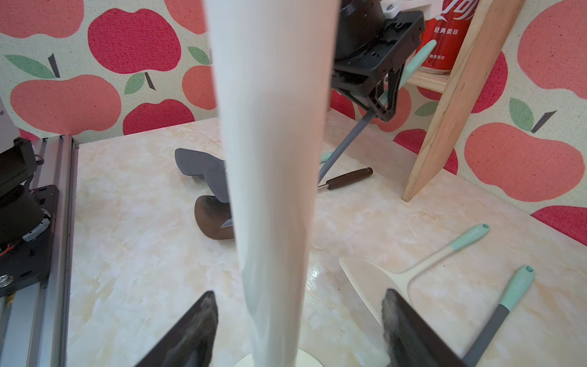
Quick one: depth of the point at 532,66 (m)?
0.405
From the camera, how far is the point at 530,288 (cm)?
33.5
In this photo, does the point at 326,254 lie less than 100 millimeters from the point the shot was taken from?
No
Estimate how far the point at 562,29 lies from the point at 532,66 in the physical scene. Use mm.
59
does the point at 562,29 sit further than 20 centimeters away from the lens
Yes
